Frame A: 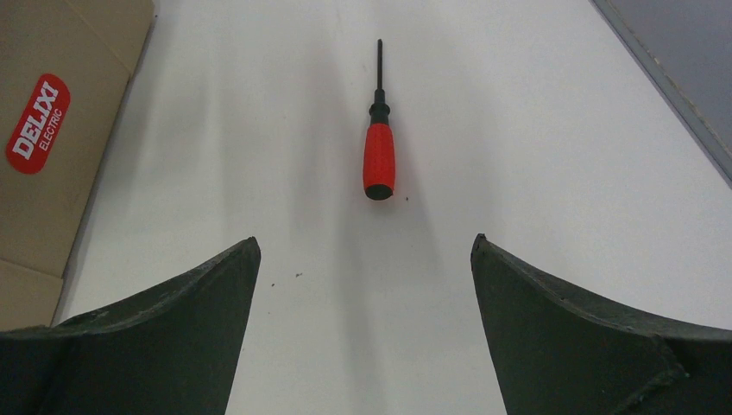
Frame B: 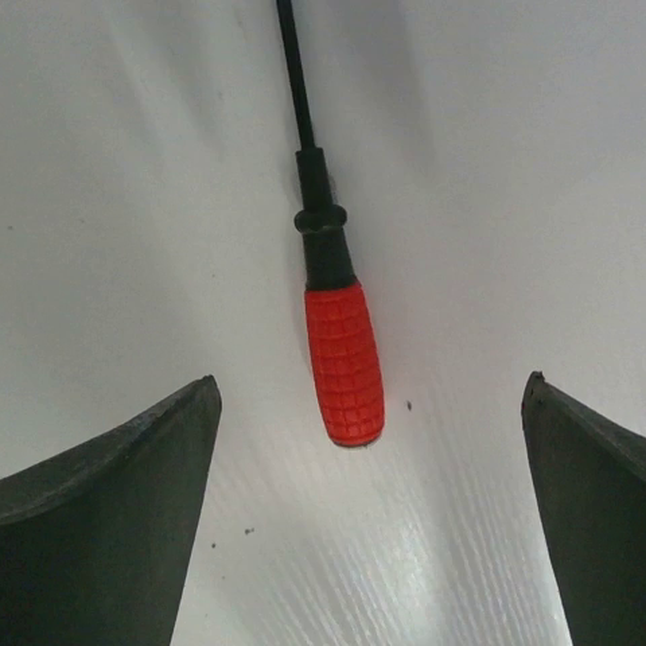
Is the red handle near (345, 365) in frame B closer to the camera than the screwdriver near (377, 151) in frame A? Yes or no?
yes
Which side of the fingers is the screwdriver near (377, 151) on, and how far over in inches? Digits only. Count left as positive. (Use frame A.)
-0.3
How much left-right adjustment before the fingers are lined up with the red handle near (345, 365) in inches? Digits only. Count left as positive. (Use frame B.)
+0.3
